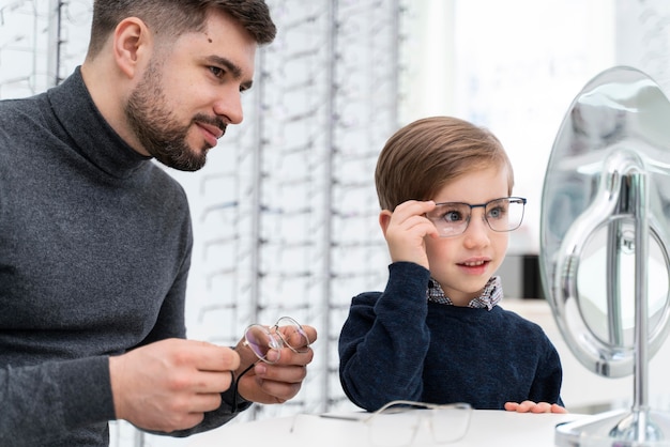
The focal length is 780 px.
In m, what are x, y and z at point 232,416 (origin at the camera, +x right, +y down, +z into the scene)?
(-0.17, 0.32, 1.29)

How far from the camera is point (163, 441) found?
203 cm

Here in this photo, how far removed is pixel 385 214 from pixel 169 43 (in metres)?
0.46

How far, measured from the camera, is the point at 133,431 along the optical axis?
2.04m

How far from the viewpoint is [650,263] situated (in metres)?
0.90

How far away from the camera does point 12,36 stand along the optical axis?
174cm

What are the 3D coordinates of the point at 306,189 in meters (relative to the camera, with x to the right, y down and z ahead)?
(-0.09, -0.11, 2.54)

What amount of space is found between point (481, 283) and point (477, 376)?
13 centimetres

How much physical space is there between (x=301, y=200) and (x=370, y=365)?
5.07 feet

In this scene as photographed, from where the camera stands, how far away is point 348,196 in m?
2.67

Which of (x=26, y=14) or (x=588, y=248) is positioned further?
(x=26, y=14)

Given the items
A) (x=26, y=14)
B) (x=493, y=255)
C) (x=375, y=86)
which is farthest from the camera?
(x=375, y=86)

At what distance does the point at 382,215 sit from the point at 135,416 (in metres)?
0.47

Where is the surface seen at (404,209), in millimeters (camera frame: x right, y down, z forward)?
(95, -20, 1065)

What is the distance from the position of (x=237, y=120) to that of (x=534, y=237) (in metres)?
1.98

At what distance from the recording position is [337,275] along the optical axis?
8.48 ft

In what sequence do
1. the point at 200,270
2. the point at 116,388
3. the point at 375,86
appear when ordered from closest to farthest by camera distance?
the point at 116,388
the point at 200,270
the point at 375,86

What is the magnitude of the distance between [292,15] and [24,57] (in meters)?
0.98

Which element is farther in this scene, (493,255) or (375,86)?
(375,86)

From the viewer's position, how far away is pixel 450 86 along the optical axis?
3.04 metres

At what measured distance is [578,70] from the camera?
2.80m

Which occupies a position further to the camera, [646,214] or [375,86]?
[375,86]

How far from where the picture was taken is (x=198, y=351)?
0.91m
